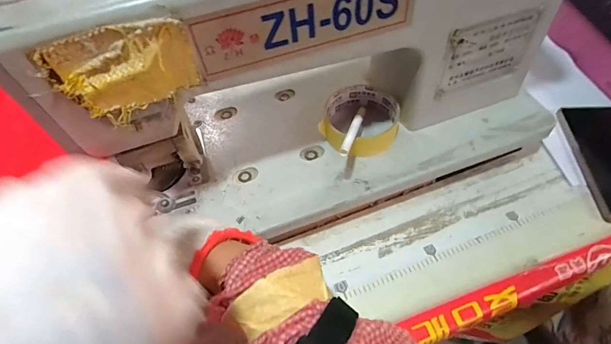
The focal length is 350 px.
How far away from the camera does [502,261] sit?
0.355 metres

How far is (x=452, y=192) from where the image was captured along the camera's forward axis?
0.405m

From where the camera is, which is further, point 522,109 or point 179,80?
point 522,109

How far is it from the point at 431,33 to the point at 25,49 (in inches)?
11.46

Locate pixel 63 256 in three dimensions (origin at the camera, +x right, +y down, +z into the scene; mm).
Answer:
(-76, 27, 111)

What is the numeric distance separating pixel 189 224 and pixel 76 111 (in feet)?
0.367

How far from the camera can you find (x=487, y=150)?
1.232ft

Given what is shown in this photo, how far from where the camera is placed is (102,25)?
212 mm

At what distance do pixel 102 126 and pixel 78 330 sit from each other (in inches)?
7.78

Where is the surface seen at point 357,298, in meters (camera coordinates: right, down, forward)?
(0.051, 0.124, 0.346)

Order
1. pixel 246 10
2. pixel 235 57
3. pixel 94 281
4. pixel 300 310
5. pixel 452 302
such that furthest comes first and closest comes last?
1. pixel 452 302
2. pixel 235 57
3. pixel 246 10
4. pixel 300 310
5. pixel 94 281

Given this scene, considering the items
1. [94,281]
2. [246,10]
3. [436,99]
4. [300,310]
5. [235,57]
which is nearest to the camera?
[94,281]

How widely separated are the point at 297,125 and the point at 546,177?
295 mm

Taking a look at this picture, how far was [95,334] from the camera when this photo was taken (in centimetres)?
10.7

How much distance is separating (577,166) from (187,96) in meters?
0.436

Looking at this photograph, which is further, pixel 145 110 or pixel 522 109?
pixel 522 109

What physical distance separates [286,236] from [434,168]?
0.571 ft

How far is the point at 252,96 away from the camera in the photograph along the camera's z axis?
443mm

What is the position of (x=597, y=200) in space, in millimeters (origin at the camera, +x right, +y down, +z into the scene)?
(316, 31, 383)

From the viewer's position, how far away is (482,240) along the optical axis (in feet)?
1.220

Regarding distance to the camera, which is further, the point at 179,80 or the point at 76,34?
the point at 179,80

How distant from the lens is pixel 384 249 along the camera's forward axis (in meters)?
0.374

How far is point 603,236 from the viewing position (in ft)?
1.185
